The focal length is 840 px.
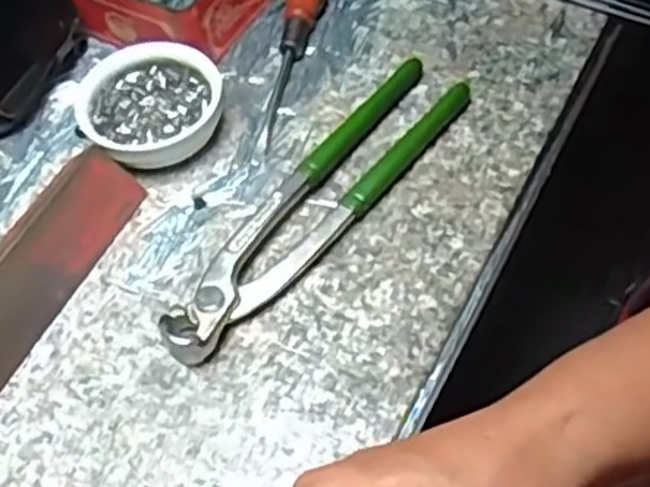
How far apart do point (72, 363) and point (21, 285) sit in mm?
43

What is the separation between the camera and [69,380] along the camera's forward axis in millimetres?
368

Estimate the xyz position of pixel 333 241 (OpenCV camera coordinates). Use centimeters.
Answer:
(0.4, -0.1, 39.9)

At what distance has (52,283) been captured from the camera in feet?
1.271

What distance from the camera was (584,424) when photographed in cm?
28.6

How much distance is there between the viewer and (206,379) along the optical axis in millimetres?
363

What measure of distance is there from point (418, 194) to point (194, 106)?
12.5 cm

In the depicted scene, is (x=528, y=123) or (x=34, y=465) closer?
(x=34, y=465)

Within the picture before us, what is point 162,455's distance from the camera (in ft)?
1.137

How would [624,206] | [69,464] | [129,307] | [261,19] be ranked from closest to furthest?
[69,464] < [129,307] < [261,19] < [624,206]

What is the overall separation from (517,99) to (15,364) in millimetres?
280

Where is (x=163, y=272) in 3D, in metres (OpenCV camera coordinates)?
(-0.076, 0.013, 0.397)

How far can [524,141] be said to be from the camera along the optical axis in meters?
0.426

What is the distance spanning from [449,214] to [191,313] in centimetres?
13.1

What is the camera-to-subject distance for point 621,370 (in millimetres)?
301

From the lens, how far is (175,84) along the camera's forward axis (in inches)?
17.59

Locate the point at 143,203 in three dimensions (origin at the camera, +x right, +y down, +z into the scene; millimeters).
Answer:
(-91, -20, 419)

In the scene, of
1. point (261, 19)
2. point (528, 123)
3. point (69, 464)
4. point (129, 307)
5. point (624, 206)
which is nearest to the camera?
point (69, 464)

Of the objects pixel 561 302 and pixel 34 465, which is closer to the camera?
pixel 34 465

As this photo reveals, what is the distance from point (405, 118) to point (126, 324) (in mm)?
177

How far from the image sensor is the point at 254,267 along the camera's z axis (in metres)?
0.393

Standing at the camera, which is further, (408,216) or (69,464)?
(408,216)

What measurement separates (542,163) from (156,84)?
206mm
